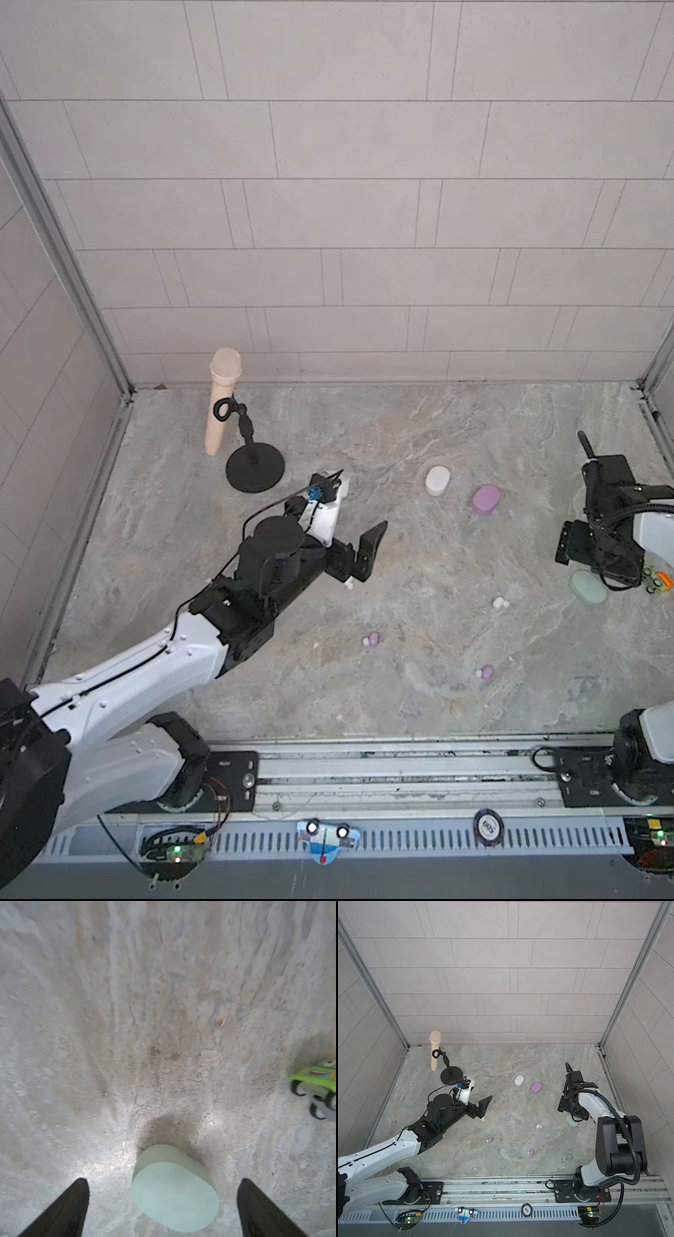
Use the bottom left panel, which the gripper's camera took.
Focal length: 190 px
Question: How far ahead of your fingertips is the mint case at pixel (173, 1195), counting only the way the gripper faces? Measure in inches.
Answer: Projected onto the approach axis, the distance from the fingertips to the mint case at pixel (173, 1195) comes to 0.5 in.

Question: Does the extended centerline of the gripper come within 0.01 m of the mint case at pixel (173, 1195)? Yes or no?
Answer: no

